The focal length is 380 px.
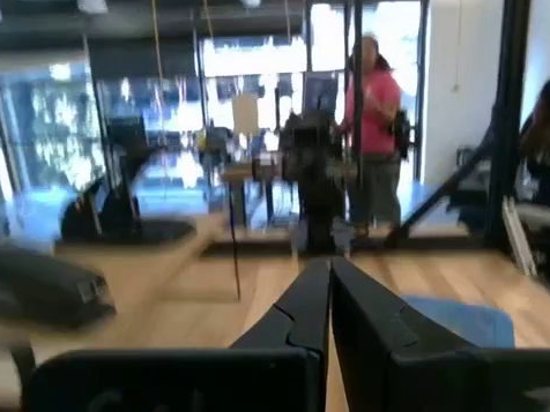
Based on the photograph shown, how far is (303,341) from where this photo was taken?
6.0 centimetres

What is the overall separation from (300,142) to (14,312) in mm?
454

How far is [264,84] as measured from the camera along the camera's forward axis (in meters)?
3.510

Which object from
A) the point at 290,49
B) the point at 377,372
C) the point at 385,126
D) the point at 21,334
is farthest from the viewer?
the point at 290,49

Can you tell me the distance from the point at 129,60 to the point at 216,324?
11.986ft

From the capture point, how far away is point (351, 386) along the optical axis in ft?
0.261

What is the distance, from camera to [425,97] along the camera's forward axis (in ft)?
11.553

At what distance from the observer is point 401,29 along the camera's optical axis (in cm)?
348.1

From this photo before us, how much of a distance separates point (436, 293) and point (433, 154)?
3.306 metres

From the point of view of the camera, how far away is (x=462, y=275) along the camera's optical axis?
65.9cm

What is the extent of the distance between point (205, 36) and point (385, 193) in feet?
7.710

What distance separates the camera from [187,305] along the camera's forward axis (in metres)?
0.616

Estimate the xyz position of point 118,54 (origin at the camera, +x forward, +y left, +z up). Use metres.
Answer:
(3.604, 1.475, 1.430)

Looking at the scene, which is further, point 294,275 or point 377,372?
point 294,275

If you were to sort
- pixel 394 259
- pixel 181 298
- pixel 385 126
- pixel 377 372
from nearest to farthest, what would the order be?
pixel 377 372, pixel 181 298, pixel 394 259, pixel 385 126

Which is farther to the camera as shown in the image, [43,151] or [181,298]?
[43,151]

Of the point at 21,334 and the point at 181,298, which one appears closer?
the point at 21,334

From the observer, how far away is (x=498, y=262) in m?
0.705

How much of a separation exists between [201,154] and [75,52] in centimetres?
156.6

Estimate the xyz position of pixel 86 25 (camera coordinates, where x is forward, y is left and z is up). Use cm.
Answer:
(358.6, 176.8, 169.0)

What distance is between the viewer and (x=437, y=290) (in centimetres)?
61.1

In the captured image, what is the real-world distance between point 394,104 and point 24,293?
214.1 centimetres

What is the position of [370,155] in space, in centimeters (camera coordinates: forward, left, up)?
(218.1, -56.2, 29.8)
